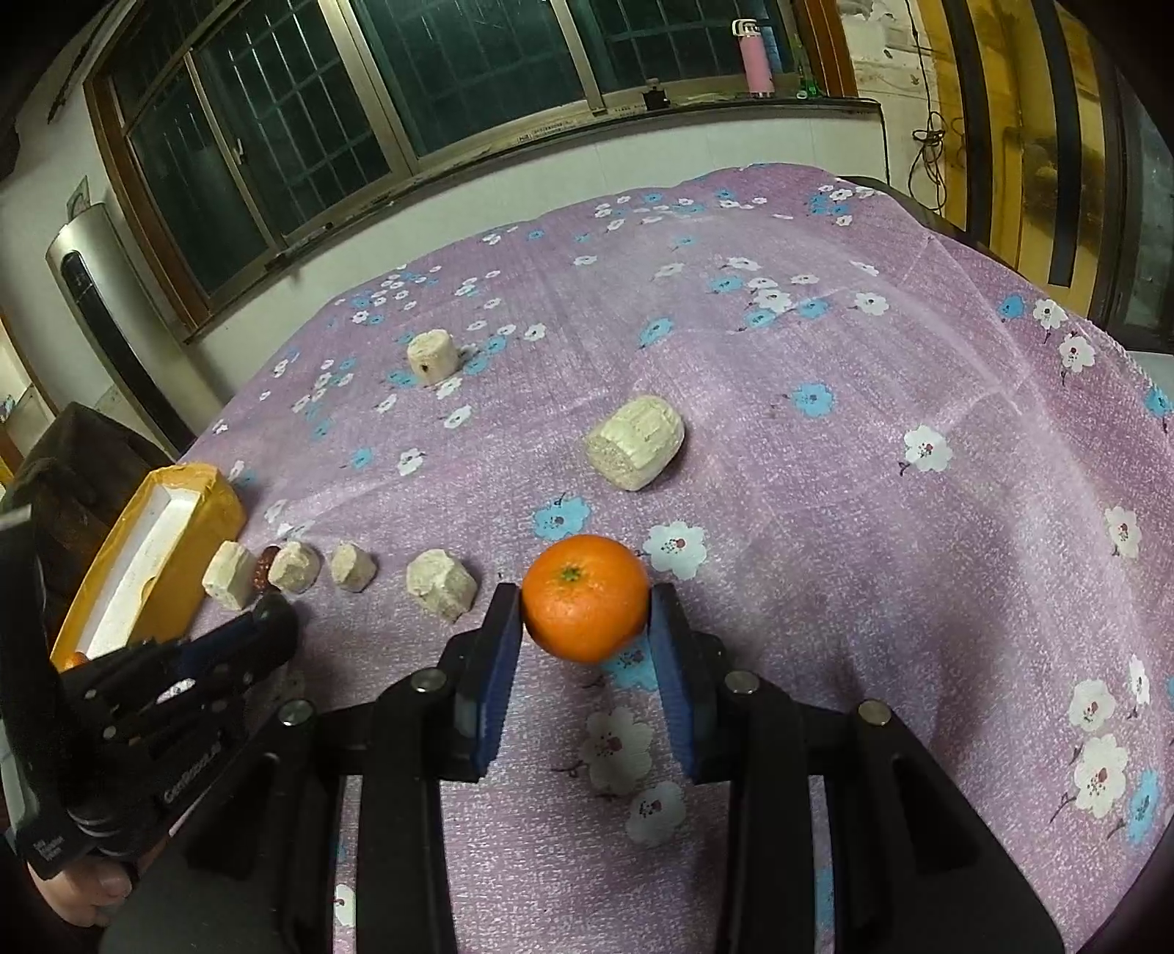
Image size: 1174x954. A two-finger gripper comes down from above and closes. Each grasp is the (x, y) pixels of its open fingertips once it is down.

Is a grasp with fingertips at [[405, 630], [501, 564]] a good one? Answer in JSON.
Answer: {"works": true}

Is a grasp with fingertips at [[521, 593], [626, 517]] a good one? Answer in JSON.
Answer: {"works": false, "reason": "misses"}

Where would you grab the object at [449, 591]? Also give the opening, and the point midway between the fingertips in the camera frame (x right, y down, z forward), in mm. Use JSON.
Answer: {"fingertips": [[407, 629], [484, 547]], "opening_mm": 45, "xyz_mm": [-52, 40, 165]}

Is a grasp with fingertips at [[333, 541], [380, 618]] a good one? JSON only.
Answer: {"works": true}

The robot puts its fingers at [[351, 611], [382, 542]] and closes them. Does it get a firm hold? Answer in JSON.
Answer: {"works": true}

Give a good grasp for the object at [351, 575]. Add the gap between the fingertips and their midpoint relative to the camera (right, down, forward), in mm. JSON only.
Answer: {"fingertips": [[329, 606], [383, 539]], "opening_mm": 42, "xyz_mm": [-103, 40, 186]}

